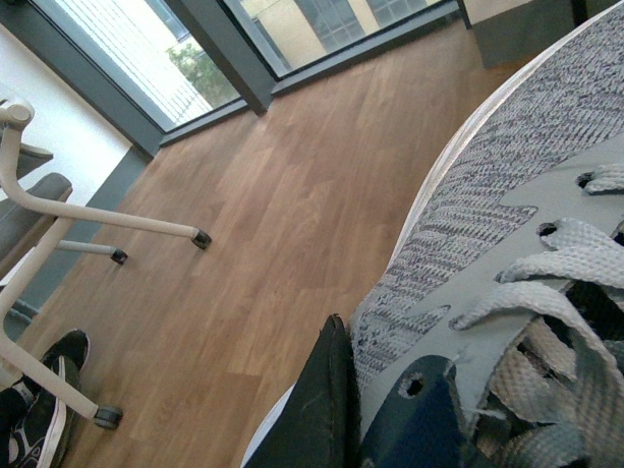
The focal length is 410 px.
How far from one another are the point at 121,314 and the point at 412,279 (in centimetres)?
130.5

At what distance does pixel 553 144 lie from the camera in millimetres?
96

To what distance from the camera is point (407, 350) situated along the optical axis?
77 millimetres

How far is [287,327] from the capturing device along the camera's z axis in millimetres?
799

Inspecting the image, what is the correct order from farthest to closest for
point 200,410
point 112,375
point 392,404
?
point 112,375 → point 200,410 → point 392,404

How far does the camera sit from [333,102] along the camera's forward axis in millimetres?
1311

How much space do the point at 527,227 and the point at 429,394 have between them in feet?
0.13

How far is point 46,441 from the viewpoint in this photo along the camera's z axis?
89.8 centimetres

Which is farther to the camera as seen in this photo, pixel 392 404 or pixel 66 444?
pixel 66 444

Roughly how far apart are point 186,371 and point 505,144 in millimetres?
908

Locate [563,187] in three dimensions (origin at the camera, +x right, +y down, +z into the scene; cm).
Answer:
(5.3, -1.0, 8.5)

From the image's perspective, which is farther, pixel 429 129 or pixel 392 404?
pixel 429 129

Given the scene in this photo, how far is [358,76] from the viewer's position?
1323mm

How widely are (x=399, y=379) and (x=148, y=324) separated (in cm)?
115.1

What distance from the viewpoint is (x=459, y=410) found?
0.205 feet

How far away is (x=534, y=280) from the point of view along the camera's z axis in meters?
0.07

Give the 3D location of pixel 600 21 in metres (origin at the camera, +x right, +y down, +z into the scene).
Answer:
(0.085, -0.062, 0.120)

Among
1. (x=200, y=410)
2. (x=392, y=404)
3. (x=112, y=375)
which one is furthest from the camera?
(x=112, y=375)

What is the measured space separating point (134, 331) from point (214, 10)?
1.08 meters

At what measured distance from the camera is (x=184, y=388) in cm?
85.7

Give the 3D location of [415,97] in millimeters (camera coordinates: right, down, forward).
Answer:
(266, -350, 1048)

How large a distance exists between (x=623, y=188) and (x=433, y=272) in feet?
0.13

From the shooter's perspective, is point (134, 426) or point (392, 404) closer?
point (392, 404)
